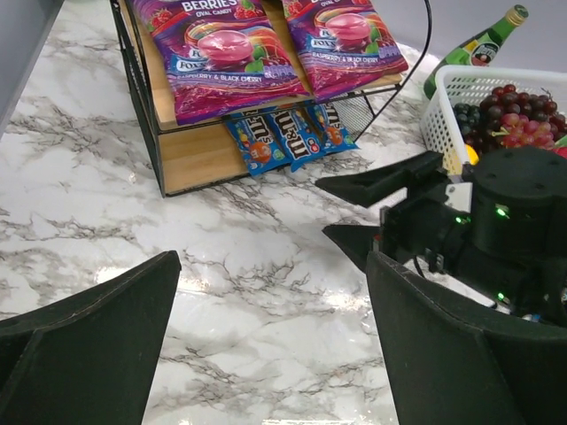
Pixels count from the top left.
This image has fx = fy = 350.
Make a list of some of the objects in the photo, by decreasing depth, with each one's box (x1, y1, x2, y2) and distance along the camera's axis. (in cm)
- white plastic basket: [420, 66, 567, 174]; 57.4 cm
- green glass bottle: [423, 5, 529, 99]; 54.9 cm
- blue M&M's candy bag: [306, 104, 358, 153]; 51.9 cm
- blue M&M's candy bag: [268, 108, 324, 172]; 50.6 cm
- blue M&M's candy bag: [225, 111, 291, 176]; 48.5 cm
- purple candy bag: [283, 0, 408, 101]; 36.1 cm
- purple candy bag: [132, 0, 308, 125]; 31.9 cm

